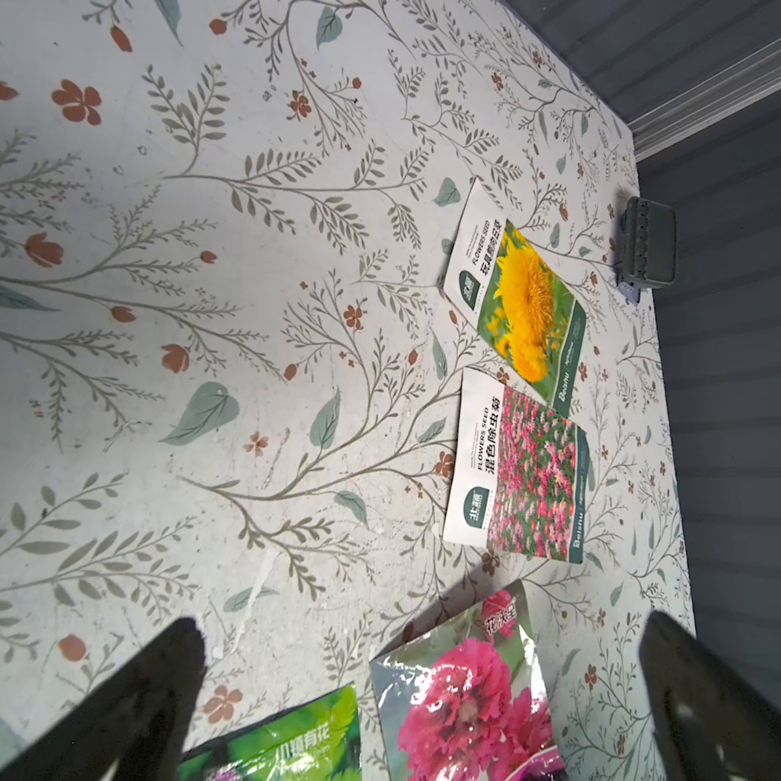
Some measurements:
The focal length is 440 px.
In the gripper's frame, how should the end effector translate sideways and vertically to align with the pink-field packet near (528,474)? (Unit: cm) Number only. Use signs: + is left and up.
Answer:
-9.0, -12.2
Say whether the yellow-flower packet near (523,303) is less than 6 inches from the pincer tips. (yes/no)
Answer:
No
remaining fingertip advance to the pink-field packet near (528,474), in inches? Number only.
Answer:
8.5
